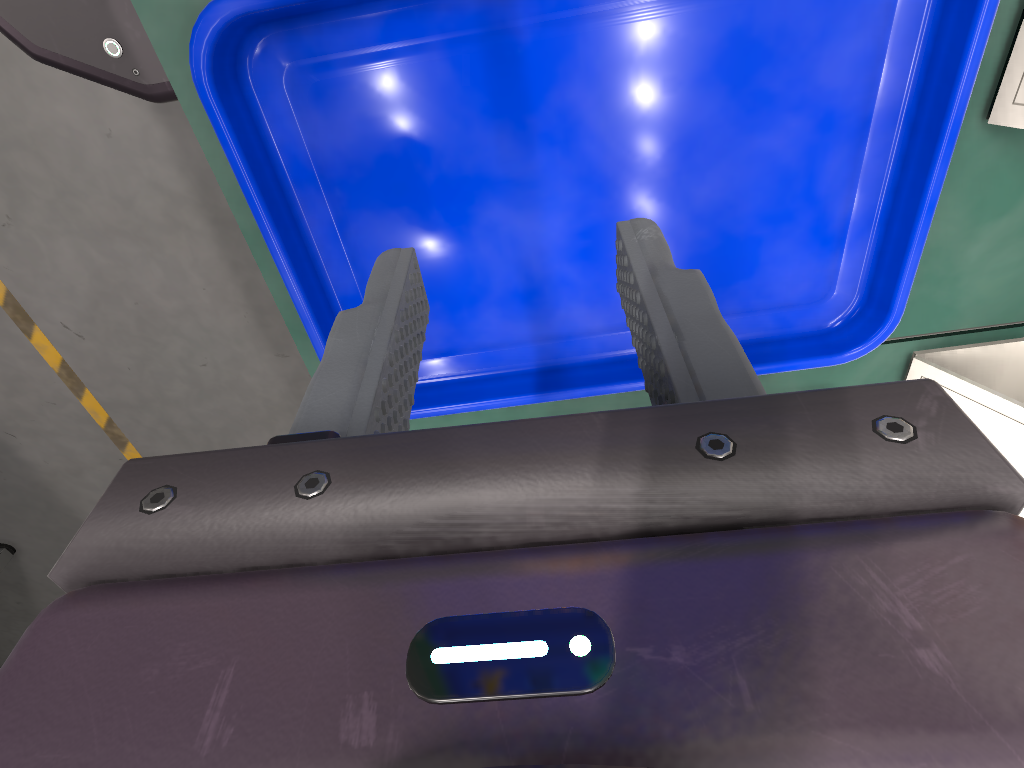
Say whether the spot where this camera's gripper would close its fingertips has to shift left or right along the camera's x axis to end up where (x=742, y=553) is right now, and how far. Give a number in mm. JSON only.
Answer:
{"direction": "right", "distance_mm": 21}

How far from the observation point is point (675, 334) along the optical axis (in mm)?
110

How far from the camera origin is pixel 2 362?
1324 mm

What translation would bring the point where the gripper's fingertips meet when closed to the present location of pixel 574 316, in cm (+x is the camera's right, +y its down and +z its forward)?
(3.2, -0.4, 15.5)

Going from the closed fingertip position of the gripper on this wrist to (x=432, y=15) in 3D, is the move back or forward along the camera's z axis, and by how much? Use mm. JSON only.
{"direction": "forward", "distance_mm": 67}

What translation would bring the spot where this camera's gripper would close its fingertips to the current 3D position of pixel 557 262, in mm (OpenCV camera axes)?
(21, -29, 135)

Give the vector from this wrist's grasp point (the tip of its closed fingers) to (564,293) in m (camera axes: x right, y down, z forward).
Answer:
(0.026, -0.015, 0.146)

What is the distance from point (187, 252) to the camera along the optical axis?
45.67 inches

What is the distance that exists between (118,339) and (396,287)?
1421mm

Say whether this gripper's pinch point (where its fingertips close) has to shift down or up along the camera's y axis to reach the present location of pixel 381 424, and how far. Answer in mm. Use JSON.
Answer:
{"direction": "down", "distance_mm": 40}

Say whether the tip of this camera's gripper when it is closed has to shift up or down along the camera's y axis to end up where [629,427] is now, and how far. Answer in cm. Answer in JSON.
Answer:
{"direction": "down", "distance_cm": 3.8}

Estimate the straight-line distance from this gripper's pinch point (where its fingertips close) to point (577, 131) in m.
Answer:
0.13

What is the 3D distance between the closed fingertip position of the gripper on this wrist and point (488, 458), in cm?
9.6

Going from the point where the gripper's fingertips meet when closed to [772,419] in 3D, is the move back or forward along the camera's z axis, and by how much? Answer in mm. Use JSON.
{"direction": "back", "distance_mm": 87}

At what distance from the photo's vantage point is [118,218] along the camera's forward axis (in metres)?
1.11

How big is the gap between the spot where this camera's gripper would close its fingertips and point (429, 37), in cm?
13.2

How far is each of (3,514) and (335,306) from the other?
194.5 cm

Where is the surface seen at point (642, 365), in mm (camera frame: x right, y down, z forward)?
(28, -4, 128)

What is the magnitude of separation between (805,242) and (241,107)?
0.865ft

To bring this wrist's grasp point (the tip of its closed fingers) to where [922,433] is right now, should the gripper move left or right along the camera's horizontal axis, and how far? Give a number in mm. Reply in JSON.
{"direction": "right", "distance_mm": 46}
